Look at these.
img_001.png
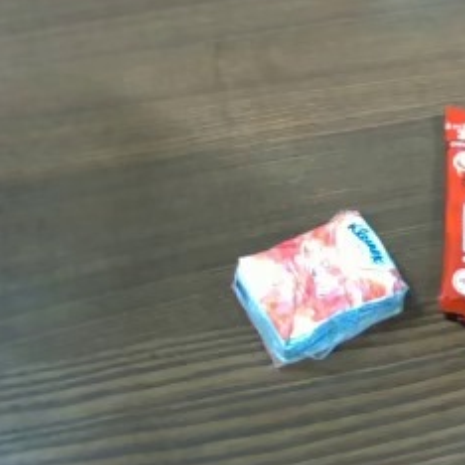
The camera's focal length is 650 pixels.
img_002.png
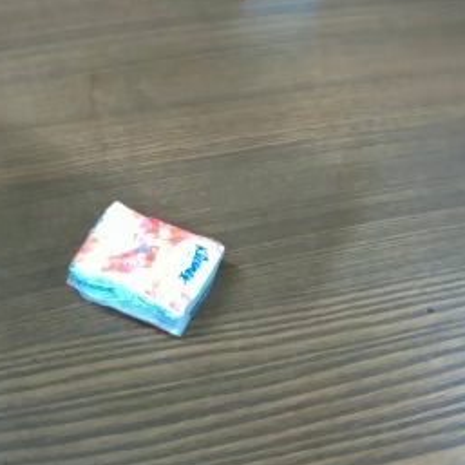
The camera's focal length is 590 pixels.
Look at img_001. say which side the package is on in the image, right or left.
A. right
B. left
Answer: A.
